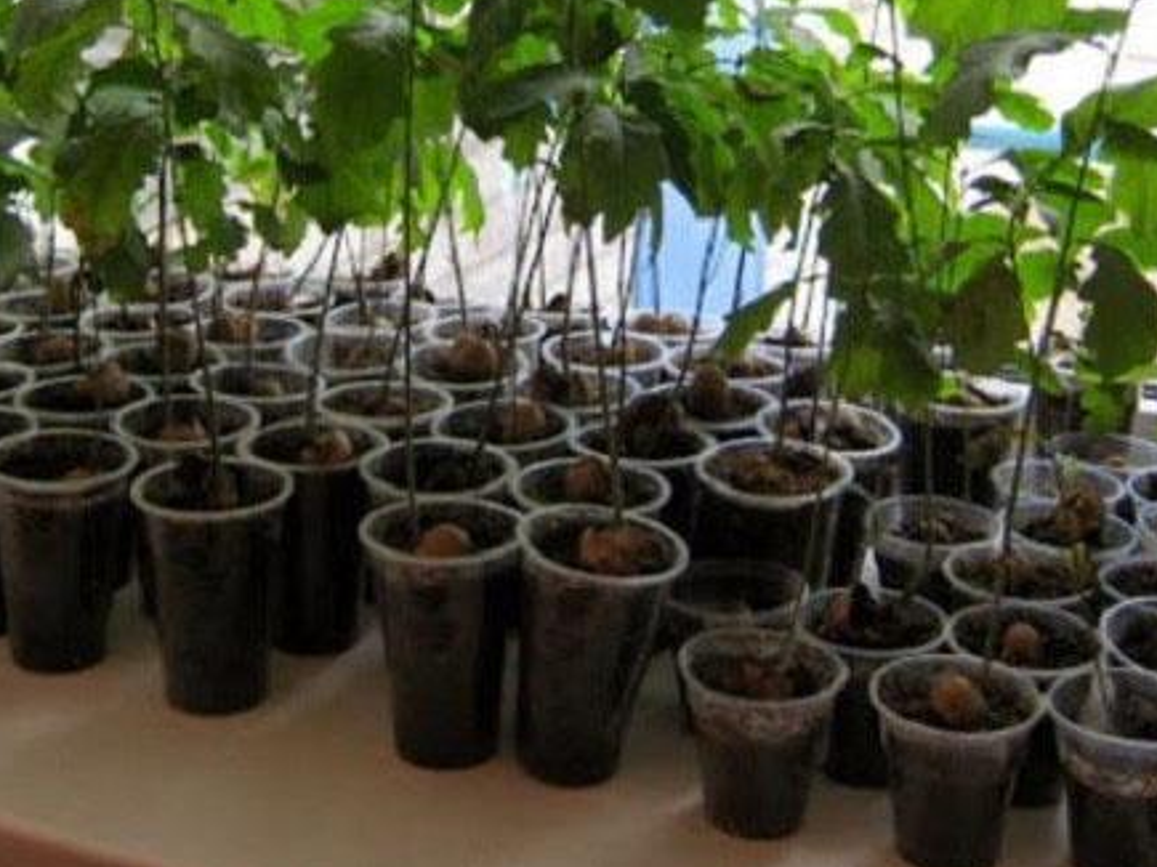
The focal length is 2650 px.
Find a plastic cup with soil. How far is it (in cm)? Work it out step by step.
Pixel: (586, 636)
Opposite edges: (559, 785), (607, 511)
Size in the image = √((607 - 559)² + (785 - 511)²) = 278 px
Real size ≈ 12.8 cm
Depth = focal length × real size / size in the image = 2650 × 12.8 / 278 = 122.0 cm
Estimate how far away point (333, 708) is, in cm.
130.4
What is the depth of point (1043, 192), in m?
1.185
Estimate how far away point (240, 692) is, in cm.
129.3
